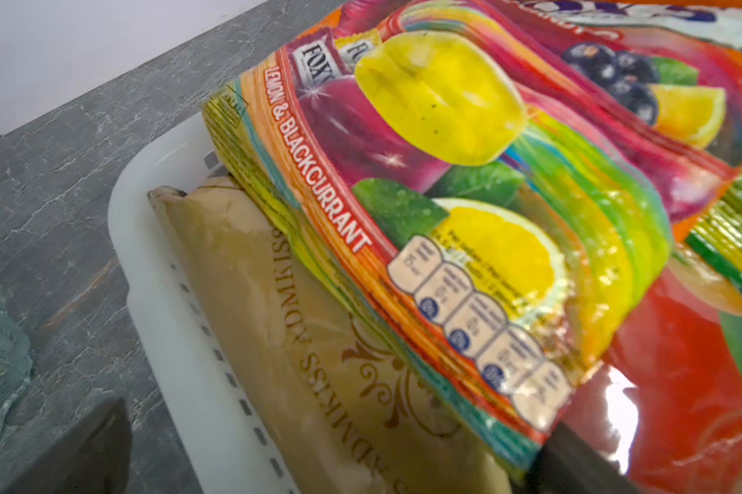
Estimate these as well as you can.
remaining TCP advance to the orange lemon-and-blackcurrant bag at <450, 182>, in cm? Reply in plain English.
Looking down the gripper's axis, the fingertips are behind the orange lemon-and-blackcurrant bag at <450, 182> by 2.3 cm.
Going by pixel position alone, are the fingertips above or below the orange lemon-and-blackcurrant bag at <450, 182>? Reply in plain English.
The fingertips appear below the orange lemon-and-blackcurrant bag at <450, 182> in the image.
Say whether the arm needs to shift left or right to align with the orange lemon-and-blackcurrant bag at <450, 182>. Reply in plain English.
From the hand's current position, the orange lemon-and-blackcurrant bag at <450, 182> is to the right.
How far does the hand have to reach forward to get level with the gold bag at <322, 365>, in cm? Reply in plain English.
The forward offset of the gold bag at <322, 365> from the gripper's fingertips along the gripper's axis is 2.3 cm.
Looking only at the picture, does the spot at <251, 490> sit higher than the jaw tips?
No.
